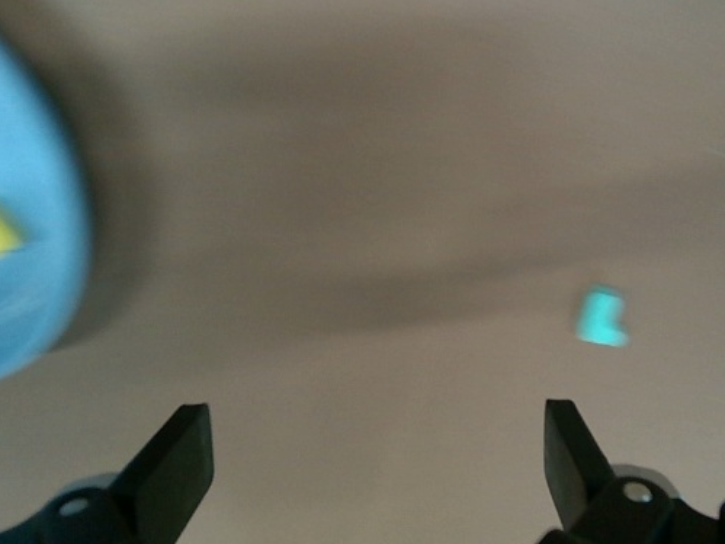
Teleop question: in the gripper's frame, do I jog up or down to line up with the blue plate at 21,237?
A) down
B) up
B

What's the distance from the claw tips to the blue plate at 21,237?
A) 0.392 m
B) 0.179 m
B

